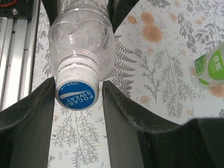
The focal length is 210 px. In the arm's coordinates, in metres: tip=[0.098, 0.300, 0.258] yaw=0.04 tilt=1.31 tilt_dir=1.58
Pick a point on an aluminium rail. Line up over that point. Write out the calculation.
Aluminium rail: pixel (8, 63)
Going straight down, the gripper lands at: (78, 84)
Offset right in the picture ~ -0.112 m
Offset up in the picture ~ 0.117 m
Picture right, in the arm's axes = (cos(yaw), sin(yaw)) = (cos(0.04), sin(0.04)) = (0.999, 0.040)
Picture up, in the arm's axes = (-sin(yaw), cos(yaw)) = (-0.040, 0.999)
Move = offset right * picture right + offset up * picture up = -0.112 * (0.999, 0.040) + 0.117 * (-0.040, 0.999) = (-0.117, 0.112) m
Goal = tip + move = (0.098, 0.300) + (-0.117, 0.112) = (-0.019, 0.412) m
Length of the move = sqrt((-0.117)**2 + 0.112**2) = 0.162 m
Lined up before the move (within 0.02 m)? 0.162 >= 0.02, so no
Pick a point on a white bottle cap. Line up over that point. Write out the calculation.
White bottle cap: pixel (75, 93)
Going straight down, the gripper lands at: (78, 84)
Offset right in the picture ~ -0.003 m
Offset up in the picture ~ -0.009 m
Picture right, in the arm's axes = (cos(yaw), sin(yaw)) = (cos(0.04), sin(0.04)) = (0.999, 0.040)
Picture up, in the arm's axes = (-sin(yaw), cos(yaw)) = (-0.040, 0.999)
Move = offset right * picture right + offset up * picture up = -0.003 * (0.999, 0.040) + (-0.009) * (-0.040, 0.999) = (-0.003, -0.009) m
Goal = tip + move = (0.098, 0.300) + (-0.003, -0.009) = (0.095, 0.291) m
Length of the move = sqrt((-0.003)**2 + (-0.009)**2) = 0.009 m
Lined up before the move (within 0.02 m)? 0.009 < 0.02, so yes
